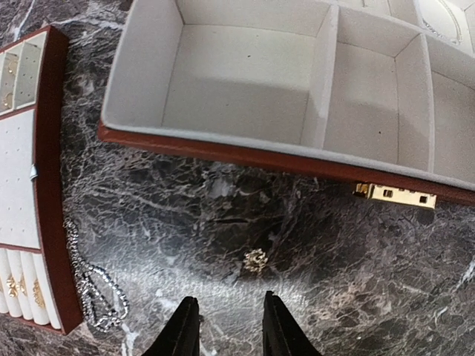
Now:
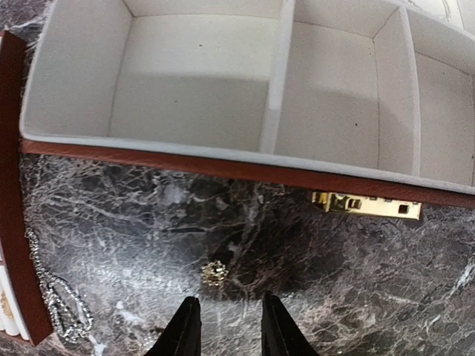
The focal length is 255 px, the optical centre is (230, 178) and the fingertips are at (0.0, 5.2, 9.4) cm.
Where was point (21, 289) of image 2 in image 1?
[56, 278]
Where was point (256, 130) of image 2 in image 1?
[297, 134]
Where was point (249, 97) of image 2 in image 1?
[291, 105]
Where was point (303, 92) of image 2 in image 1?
[338, 102]
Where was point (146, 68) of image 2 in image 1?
[199, 72]
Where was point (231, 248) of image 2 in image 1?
[270, 238]
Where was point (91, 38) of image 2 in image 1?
[156, 41]
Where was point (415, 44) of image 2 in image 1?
[431, 64]
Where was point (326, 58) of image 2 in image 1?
[356, 73]
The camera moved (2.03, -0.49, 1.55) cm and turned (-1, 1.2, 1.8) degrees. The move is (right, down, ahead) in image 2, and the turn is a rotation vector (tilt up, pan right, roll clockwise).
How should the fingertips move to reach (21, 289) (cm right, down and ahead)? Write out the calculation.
Match in image 1: (56, 278)
Lens distortion: too large to triangulate
Depth by eye ≈ 11.3 cm
Right of the camera ≈ -13.3 cm
Down from the camera ≈ 7.1 cm
Offset = (right, down, depth) - fingertips = (-13.3, 7.1, 11.3) - (0.0, 5.2, 9.4) = (-13.3, 1.9, 1.9) cm
Would closing now pinch that exact spot? no
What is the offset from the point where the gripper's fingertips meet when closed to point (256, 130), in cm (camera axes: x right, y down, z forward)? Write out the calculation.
Match in image 1: (297, 134)
Lens distortion: too large to triangulate
Depth by eye ≈ 11.5 cm
Right of the camera = (x - centre x) × depth / focal length = (256 - 230) × 11.5 / 255 = 1.2 cm
Down from the camera = (y - centre y) × depth / focal length = (130 - 178) × 11.5 / 255 = -2.2 cm
Offset = (right, down, depth) - fingertips = (1.2, -2.2, 11.5) - (0.0, 5.2, 9.4) = (1.2, -7.4, 2.1) cm
Would closing now pinch that exact spot? no
